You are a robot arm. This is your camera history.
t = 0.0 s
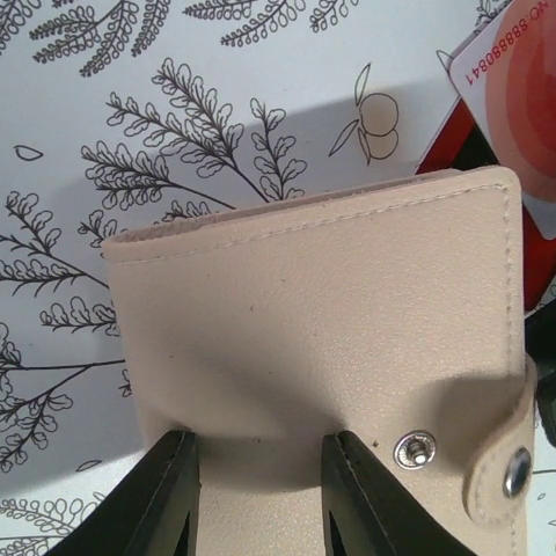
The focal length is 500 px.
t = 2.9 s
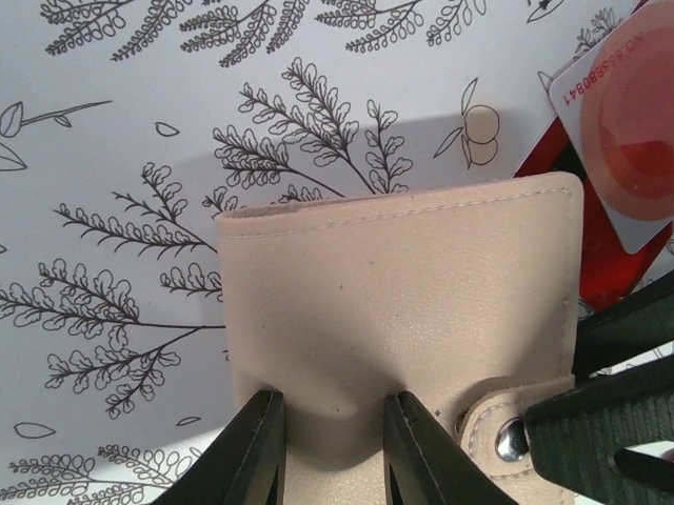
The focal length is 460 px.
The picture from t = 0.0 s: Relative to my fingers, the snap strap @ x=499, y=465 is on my right.
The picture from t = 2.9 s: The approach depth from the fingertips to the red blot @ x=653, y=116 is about 49 mm.
